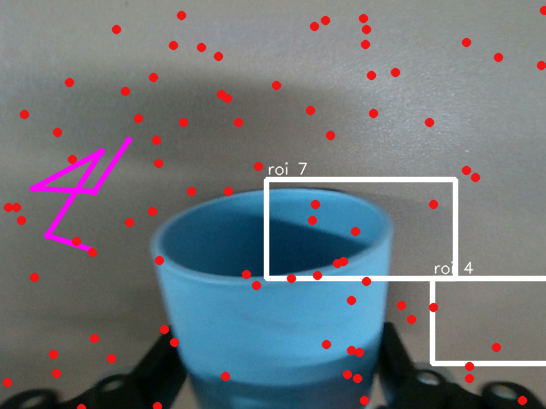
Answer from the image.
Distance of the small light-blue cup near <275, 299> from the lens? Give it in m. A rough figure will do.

0.10

